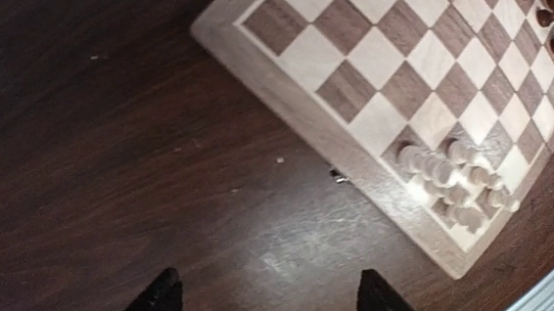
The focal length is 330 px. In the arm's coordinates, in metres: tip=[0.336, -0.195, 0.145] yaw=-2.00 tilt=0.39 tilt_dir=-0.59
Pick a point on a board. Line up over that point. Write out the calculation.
Board: at (374, 27)
Where the gripper would land: (258, 184)
Offset right in the picture ≈ 0.073 m
Offset up in the picture ≈ 0.106 m
Picture right, in the arm's axes = (cos(yaw), sin(yaw)) = (cos(-2.00), sin(-2.00)) = (-0.416, -0.909)
Picture up, in the arm's axes = (-sin(yaw), cos(yaw)) = (0.909, -0.416)
Move = offset right · picture right + offset up · picture up = 0.073 · (-0.416, -0.909) + 0.106 · (0.909, -0.416) = (0.066, -0.110) m
Target = tip + move = (0.336, -0.195) + (0.066, -0.110) = (0.402, -0.305) m
Length of the move = √(0.066² + (-0.110)²) = 0.128 m
Already lined up (within 0.02 m)? 0.128 ≥ 0.02, so no
